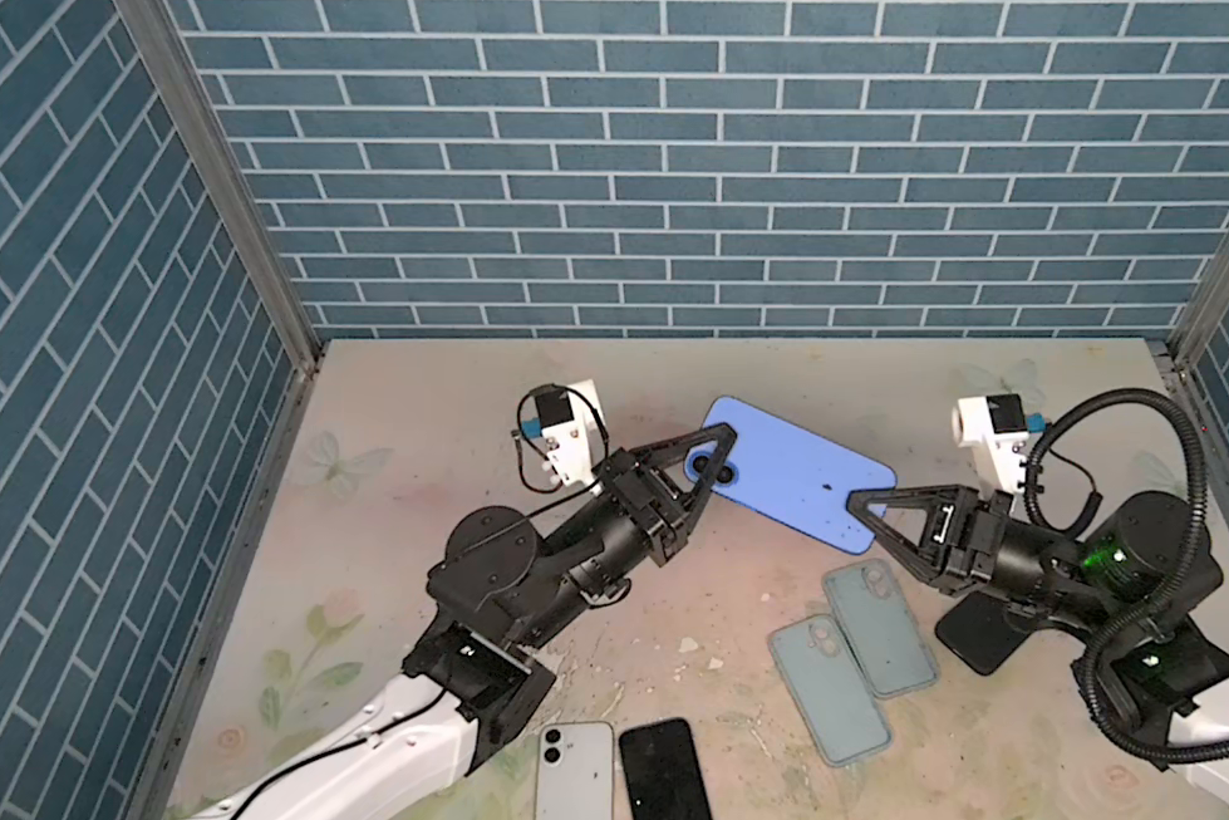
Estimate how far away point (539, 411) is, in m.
0.672
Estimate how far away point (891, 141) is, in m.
1.033
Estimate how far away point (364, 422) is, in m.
1.165
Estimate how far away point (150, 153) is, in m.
0.946
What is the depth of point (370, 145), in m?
1.044
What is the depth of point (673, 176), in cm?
106.9
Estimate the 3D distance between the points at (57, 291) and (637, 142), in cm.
57.3
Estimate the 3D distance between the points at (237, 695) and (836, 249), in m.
0.833
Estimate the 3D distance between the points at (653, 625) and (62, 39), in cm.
76.8
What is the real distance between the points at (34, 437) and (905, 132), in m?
0.889
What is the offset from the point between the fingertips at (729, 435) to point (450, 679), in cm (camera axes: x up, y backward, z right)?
-15.4, 9.7, -17.9
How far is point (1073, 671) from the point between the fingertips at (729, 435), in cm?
28.3
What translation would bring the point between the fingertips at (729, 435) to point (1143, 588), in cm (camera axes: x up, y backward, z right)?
-9.2, 12.0, 24.8
